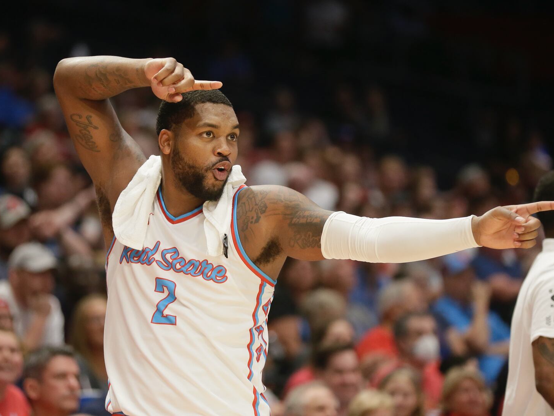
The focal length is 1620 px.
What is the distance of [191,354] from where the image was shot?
6.02 m

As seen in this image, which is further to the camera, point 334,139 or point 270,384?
point 334,139

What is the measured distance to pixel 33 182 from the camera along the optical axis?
13865mm

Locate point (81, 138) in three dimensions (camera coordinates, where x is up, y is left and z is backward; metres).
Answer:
(0.30, 0.84, -6.97)

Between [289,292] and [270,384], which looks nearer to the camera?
[270,384]

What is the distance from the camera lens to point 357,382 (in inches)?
453

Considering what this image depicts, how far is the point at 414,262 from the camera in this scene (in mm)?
16340

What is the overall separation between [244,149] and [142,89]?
2.12 m

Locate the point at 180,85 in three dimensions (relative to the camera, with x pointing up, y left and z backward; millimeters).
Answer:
(446, 353, -5907)

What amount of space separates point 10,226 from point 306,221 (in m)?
6.48

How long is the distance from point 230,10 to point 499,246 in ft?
63.9

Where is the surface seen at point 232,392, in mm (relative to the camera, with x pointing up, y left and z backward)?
(-690, 166, -6063)

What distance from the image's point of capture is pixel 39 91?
17.4 meters

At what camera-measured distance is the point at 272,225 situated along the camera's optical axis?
6156 millimetres

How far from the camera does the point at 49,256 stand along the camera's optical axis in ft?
38.4

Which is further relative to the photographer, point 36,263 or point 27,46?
point 27,46

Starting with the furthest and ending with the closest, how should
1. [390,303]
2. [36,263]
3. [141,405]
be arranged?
[390,303]
[36,263]
[141,405]

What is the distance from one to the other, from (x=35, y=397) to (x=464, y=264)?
9.69 m

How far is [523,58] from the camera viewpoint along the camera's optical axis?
28816 millimetres

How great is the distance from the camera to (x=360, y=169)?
21.5 metres

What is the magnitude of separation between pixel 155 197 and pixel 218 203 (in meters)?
0.42

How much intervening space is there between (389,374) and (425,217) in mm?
8105

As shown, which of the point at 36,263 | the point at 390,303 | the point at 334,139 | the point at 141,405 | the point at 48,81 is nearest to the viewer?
the point at 141,405
